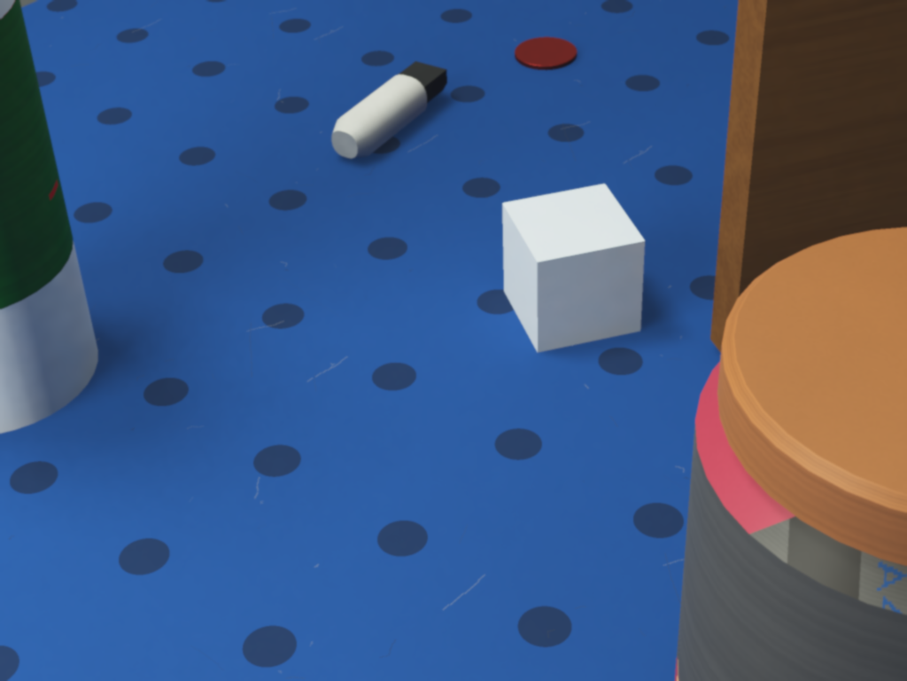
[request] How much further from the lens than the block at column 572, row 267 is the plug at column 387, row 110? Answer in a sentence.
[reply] I'd say 4.1 inches.
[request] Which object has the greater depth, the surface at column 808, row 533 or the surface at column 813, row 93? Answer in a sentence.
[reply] The surface at column 813, row 93, it's more distant.
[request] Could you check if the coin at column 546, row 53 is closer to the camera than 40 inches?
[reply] yes
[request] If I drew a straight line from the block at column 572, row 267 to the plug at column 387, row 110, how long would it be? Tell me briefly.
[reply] About 5.2 inches.
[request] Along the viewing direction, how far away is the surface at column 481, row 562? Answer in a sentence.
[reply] The depth is 15.1 inches.
